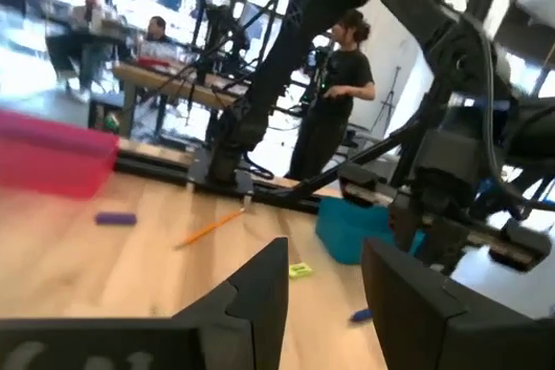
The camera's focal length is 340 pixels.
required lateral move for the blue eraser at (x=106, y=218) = left
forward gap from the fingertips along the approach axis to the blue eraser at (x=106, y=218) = 31 cm
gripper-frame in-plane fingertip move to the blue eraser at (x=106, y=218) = left: 26 cm; down: 13 cm
